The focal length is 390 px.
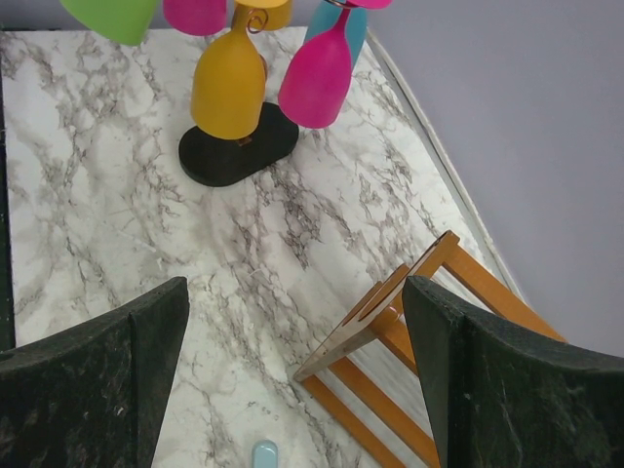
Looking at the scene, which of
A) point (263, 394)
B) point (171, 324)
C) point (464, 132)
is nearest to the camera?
point (171, 324)

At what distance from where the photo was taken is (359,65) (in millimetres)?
835

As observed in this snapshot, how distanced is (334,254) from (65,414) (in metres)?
0.545

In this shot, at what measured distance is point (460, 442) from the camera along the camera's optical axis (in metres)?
0.097

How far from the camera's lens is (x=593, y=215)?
0.538 meters

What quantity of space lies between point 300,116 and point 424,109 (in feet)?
1.436

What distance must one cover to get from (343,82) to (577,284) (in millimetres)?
465

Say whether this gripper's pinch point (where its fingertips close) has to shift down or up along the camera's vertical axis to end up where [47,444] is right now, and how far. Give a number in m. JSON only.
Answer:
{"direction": "down", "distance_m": 0.019}

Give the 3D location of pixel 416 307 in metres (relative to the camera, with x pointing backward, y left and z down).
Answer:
(-0.133, -0.036, 0.025)

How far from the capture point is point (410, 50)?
81.4 centimetres

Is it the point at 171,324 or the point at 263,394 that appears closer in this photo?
the point at 171,324

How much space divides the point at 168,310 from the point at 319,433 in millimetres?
435

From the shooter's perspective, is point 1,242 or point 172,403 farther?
point 1,242

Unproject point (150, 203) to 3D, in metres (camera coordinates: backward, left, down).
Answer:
(-0.576, 0.246, -0.049)

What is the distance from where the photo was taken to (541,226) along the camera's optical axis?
616mm

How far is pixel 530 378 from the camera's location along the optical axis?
0.066 meters

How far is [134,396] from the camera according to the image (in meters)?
0.100

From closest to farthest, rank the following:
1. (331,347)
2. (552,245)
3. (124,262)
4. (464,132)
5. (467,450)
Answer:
(467,450), (331,347), (124,262), (552,245), (464,132)

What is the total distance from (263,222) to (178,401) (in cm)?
27.7

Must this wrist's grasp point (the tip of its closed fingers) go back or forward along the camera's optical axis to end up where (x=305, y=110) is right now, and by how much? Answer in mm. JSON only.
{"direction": "forward", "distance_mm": 317}

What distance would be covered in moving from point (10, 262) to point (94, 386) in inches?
21.23

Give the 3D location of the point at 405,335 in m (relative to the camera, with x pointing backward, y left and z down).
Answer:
(-0.258, -0.061, 0.067)

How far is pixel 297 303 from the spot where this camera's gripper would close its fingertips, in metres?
0.420

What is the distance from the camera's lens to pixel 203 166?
0.609 meters

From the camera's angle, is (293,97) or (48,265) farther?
(48,265)

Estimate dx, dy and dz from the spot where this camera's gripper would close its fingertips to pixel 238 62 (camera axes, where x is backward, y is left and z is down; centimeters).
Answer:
(-23.6, 6.9, -19.3)

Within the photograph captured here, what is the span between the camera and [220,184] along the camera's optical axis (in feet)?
2.009
